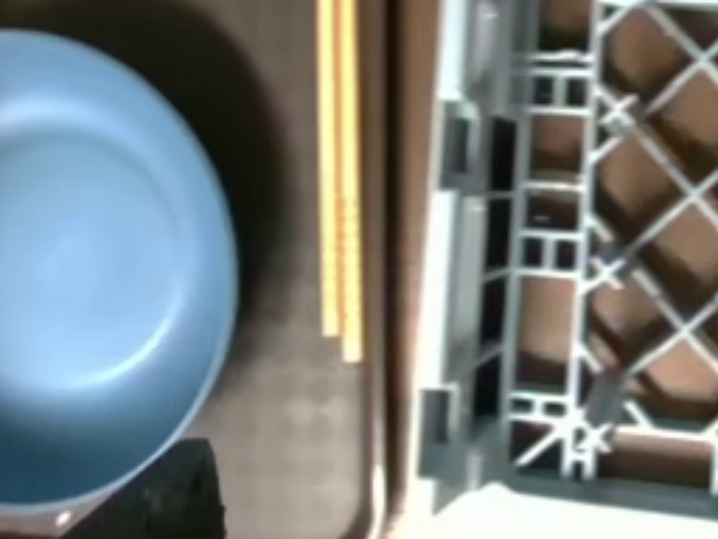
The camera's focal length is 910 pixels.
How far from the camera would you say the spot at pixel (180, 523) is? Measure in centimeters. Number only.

9.7

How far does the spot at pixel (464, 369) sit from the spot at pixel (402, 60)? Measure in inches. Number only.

5.7

